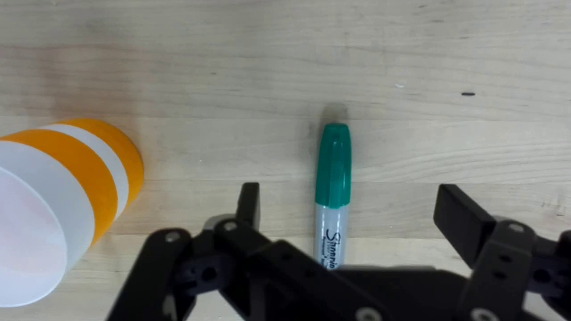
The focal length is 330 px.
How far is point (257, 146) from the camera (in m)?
0.210
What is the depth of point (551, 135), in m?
0.205
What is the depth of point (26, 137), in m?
0.155
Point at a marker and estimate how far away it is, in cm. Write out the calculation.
Location: (333, 163)
Edge pixels: (315, 195), (350, 197)
Span in pixels = sqrt((350 - 315)**2 + (197 - 195)**2) = 35 px
True span ~ 2.1 cm
Depth = focal length * true span / span in pixels = 330 * 2.1 / 35 = 19.8 cm
